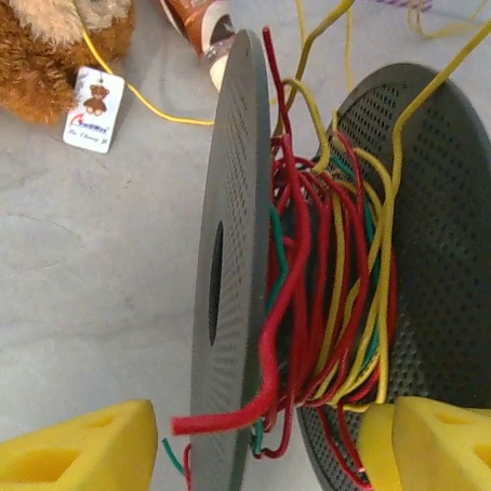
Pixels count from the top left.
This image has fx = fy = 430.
Estimate how far the tag at pixel 92,107 sits to the left or right of the gripper tips. Reply in plain English.
=> Probably 126 millimeters left.
For the gripper to line up with the tag at pixel 92,107, what vertical move in the end effector's frame is needed? Reply in plain English.
=> Offset is 39 millimeters up.
What's the forward offset of the tag at pixel 92,107 from the fingertips along the tool axis? Reply in plain English.
=> 248 millimeters forward.
